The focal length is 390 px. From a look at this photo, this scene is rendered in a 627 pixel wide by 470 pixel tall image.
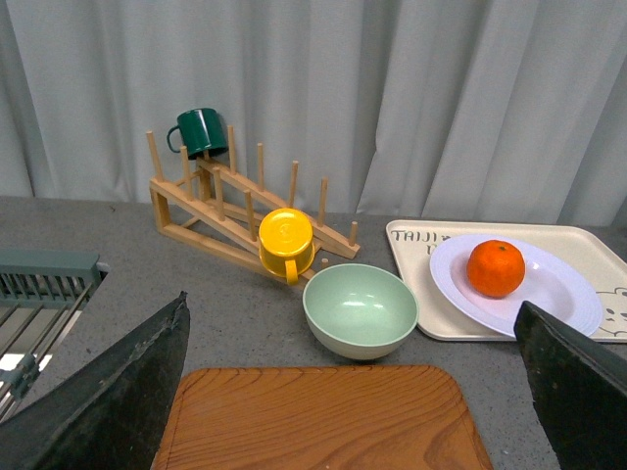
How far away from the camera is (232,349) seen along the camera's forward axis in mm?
459

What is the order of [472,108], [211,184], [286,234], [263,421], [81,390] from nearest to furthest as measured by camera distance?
[81,390], [263,421], [286,234], [472,108], [211,184]

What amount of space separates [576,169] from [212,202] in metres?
0.658

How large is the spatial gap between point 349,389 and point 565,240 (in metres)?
0.556

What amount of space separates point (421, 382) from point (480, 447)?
8.2cm

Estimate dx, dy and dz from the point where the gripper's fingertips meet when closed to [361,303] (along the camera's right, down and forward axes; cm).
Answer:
(5.4, 6.3, 41.5)

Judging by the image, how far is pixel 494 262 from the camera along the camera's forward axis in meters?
0.523

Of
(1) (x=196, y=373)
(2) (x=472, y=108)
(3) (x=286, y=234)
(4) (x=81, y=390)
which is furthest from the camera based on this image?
(2) (x=472, y=108)

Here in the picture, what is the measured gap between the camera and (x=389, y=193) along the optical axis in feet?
2.371

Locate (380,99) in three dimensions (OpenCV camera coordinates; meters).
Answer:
(0.110, -0.232, 0.639)

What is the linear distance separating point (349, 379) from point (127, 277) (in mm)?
350

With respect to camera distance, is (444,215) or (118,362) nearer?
(118,362)

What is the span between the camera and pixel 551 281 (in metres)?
0.592

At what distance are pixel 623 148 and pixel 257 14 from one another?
0.670 metres

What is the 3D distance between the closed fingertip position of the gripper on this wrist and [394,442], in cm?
32.2

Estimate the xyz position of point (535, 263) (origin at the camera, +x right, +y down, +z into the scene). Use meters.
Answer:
(0.354, 0.036, 0.620)

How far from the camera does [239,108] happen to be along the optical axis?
64.3 cm

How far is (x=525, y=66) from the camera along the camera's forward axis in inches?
23.99

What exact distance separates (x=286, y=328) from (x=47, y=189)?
0.564 m

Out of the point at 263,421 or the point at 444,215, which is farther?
the point at 444,215

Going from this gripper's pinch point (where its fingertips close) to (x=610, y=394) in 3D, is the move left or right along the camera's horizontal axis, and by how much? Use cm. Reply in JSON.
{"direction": "right", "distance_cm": 4.4}

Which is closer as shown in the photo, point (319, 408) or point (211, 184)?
point (319, 408)

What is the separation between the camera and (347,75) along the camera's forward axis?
60.4 centimetres

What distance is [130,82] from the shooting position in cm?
61.8

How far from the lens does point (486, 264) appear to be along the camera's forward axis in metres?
0.529

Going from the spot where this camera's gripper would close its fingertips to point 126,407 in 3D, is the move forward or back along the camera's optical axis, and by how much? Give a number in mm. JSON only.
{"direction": "back", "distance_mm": 31}

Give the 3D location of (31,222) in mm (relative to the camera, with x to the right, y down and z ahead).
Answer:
(-483, -31, 665)
